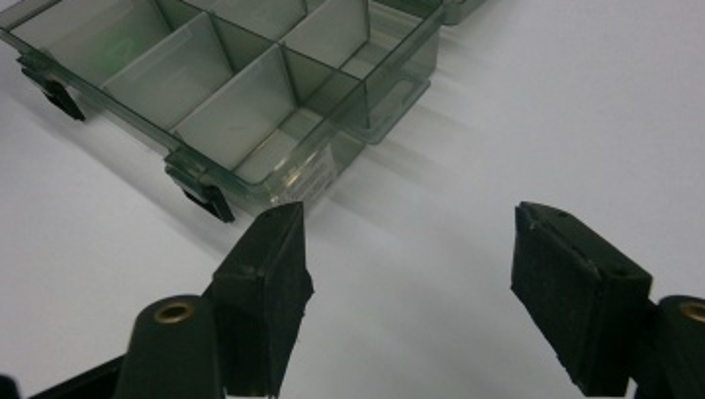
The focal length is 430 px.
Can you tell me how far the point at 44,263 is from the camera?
0.643ft

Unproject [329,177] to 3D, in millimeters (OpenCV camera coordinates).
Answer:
(-10, -10, 190)

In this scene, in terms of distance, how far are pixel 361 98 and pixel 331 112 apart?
1.6cm

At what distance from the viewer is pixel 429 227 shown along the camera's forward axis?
18.1 centimetres

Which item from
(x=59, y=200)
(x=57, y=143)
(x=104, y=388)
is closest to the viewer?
(x=104, y=388)

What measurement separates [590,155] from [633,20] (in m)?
0.106

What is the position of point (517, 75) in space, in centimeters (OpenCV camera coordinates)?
(8.8, -6.6, 22.3)

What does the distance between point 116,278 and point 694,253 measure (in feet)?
0.785

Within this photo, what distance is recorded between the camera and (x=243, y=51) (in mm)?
218

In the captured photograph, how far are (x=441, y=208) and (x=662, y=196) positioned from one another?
0.095 meters

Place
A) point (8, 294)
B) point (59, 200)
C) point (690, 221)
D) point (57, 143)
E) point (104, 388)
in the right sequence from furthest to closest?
point (57, 143)
point (59, 200)
point (8, 294)
point (690, 221)
point (104, 388)

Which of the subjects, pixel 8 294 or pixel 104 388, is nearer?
pixel 104 388

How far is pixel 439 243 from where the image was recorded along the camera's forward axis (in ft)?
0.581

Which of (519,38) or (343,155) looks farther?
(519,38)

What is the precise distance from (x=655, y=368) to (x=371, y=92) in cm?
14.3

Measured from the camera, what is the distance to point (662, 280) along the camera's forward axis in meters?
0.157

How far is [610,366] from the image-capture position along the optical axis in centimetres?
7.0

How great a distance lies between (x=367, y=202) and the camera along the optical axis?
0.192 meters

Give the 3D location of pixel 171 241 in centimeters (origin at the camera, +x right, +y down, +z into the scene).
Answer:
(-8.0, 1.9, 19.4)

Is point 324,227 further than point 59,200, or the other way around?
point 59,200

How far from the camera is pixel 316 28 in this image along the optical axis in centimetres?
20.9

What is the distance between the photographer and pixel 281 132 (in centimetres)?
21.7

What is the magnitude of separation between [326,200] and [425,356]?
81 millimetres
